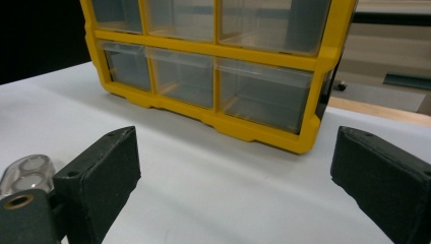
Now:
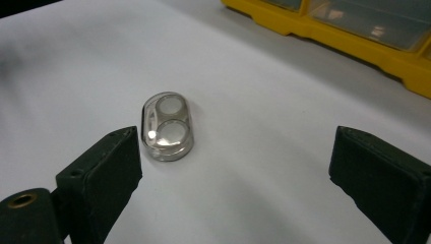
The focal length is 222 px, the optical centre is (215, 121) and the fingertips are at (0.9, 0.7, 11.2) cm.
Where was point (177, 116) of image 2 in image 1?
[37, 170]
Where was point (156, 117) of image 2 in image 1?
[17, 174]
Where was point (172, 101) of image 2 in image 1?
[36, 160]
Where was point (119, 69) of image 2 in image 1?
out of view
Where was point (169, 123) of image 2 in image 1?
[28, 176]
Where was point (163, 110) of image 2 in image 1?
[25, 168]
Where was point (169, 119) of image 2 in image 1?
[28, 173]
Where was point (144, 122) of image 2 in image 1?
[4, 179]
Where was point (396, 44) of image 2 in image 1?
[205, 105]
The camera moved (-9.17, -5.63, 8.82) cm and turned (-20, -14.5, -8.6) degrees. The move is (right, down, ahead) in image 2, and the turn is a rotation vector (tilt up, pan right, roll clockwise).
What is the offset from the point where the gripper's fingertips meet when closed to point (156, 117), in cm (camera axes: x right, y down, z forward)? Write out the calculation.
In image 1: (17, 174)
Lens distortion: small
Without the rotation = (17, 174) rotated by (20, 14.5, 8.6) degrees = (101, 72)
Disparity in x = 101 − 156 = -55 px
Pixels from centre = 101 − 215 = -114 px
Depth = (focal length × move right − pixels from centre × move ahead) / disparity = (222 × (-9.17) − (-114) × 8.82) / (-55) = (-2035.74 − (-1005.48)) / (-55) = -1030.26 / (-55) = 18.7 cm
Right of the camera = (x − centre x) × depth / focal length = (156 − 215) × 18.7 / 222 = -5.0 cm
Down from the camera = (y − centre y) × depth / focal length = (117 − 121) × 18.7 / 222 = -0.3 cm
From the fingertips = (right, down, depth) − fingertips = (-5.0, -0.3, 18.7) − (0.9, 0.7, 11.2) = (-5.9, -1.0, 7.5) cm
Between the fingers? no
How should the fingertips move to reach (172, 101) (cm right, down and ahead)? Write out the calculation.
In image 1: (36, 160)
Lens distortion: small
Without the rotation = (36, 160) rotated by (20, 14.5, 8.6) degrees = (114, 62)
Disparity in x = 114 − 172 = -58 px
Pixels from centre = 114 − 215 = -101 px
Depth = (focal length × move right − pixels from centre × move ahead) / disparity = (222 × (-9.17) − (-101) × 8.82) / (-58) = (-2035.74 − (-890.82)) / (-58) = -1144.92 / (-58) = 19.7 cm
Right of the camera = (x − centre x) × depth / focal length = (172 − 215) × 19.7 / 222 = -3.8 cm
Down from the camera = (y − centre y) × depth / focal length = (101 − 121) × 19.7 / 222 = -1.8 cm
From the fingertips = (right, down, depth) − fingertips = (-3.8, -1.8, 19.7) − (0.9, 0.7, 11.2) = (-4.7, -2.5, 8.5) cm
Between the fingers? no
